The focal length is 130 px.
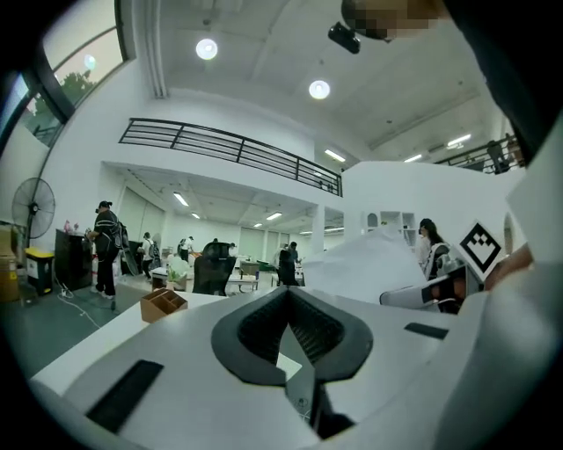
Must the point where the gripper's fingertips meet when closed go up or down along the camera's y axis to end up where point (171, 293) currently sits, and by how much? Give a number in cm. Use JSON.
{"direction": "down", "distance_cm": 31.6}

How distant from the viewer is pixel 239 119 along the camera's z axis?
2.958m

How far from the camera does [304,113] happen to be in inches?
141.28

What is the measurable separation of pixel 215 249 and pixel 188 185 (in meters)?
2.915

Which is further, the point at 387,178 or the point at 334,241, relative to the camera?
the point at 334,241

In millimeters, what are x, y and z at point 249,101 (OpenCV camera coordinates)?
(-1006, -3429, 2884)

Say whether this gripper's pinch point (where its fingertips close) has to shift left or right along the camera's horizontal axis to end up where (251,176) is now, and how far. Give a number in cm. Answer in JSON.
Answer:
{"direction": "left", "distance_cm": 71.9}

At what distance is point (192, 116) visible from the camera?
93.97 inches

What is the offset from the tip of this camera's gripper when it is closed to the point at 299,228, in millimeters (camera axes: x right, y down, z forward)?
(677, 189, 6147)

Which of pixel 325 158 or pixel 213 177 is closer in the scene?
pixel 213 177

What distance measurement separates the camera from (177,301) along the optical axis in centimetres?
51.4

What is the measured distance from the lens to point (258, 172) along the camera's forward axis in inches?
107.25

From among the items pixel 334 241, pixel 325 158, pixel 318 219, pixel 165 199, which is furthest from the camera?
pixel 334 241

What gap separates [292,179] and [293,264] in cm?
204.5

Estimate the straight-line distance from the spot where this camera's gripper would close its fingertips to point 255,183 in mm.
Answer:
2774

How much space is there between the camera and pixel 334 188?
404.4 cm

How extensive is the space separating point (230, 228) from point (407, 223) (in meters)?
6.404

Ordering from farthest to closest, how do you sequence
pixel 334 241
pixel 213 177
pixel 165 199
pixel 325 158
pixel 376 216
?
1. pixel 334 241
2. pixel 325 158
3. pixel 165 199
4. pixel 213 177
5. pixel 376 216

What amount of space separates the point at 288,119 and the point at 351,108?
8.620 ft

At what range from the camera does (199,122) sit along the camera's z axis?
8.064 feet

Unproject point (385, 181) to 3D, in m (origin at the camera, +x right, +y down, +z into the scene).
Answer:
(2.289, -0.948, 2.525)

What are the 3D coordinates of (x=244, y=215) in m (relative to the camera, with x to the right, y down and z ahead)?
(-1.626, -0.288, 5.115)

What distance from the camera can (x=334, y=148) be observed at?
4420mm

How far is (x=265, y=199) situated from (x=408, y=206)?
3.470 m

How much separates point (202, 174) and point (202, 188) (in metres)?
1.290

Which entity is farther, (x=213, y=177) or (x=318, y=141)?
(x=318, y=141)

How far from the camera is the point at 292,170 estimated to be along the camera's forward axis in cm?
337.8
